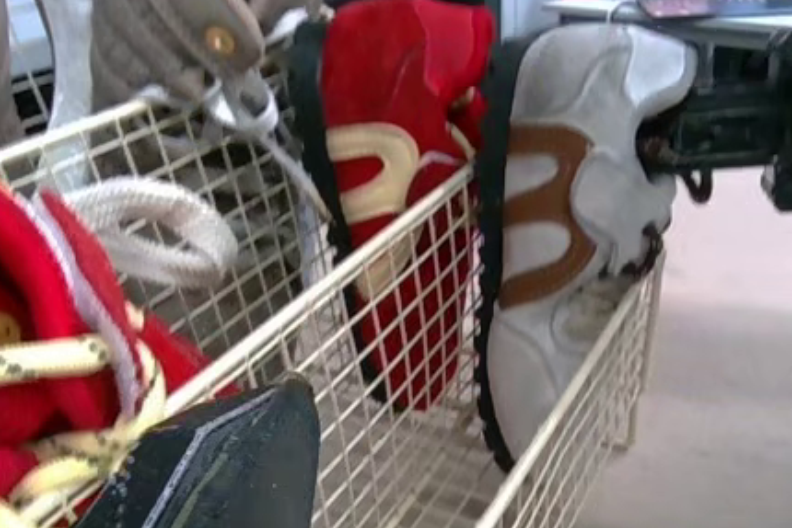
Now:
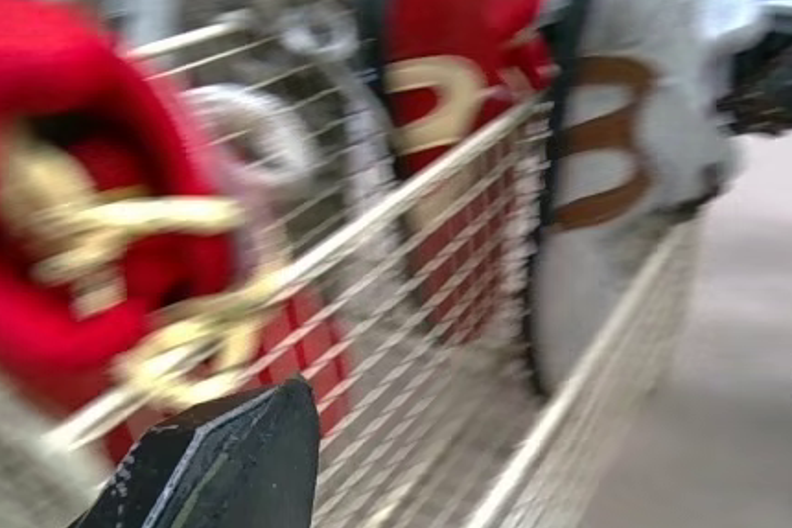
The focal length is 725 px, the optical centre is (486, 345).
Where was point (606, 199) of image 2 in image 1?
[549, 271]
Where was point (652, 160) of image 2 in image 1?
[592, 228]
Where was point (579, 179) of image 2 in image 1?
[520, 251]
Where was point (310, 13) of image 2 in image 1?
[230, 87]
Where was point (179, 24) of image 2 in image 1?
[90, 103]
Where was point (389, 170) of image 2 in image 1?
[330, 238]
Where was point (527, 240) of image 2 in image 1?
[475, 308]
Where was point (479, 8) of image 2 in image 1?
[414, 73]
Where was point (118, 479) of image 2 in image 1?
on the gripper
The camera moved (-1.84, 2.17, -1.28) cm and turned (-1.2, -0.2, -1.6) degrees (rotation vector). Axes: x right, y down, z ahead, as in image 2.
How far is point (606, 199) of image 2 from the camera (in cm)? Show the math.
In image 1: (549, 271)
Lens distortion: small
Without the rotation = (549, 271) rotated by (1.2, 0.2, 1.6) degrees = (554, 257)
Shift in y = 257 − 199 = 58 px
Pixels from centre = 257 − 345 = -88 px
Depth = (focal length × move down − pixels from centre × move ahead) / shift = (725 × 2.17 − (-88) × (-1.28)) / 58 = (1573.25 − 112.64) / 58 = 1460.61 / 58 = 25.2 cm
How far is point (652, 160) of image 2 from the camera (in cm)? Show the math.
In image 1: (592, 228)
Lens distortion: small
Without the rotation = (592, 228) rotated by (1.2, 0.2, 1.6) degrees = (598, 215)
Shift in y = 215 − 160 = 55 px
Pixels from centre = 215 − 345 = -130 px
Depth = (focal length × move down − pixels from centre × move ahead) / shift = (725 × 2.17 − (-130) × (-1.28)) / 55 = (1573.25 − 166.4) / 55 = 1406.85 / 55 = 25.6 cm
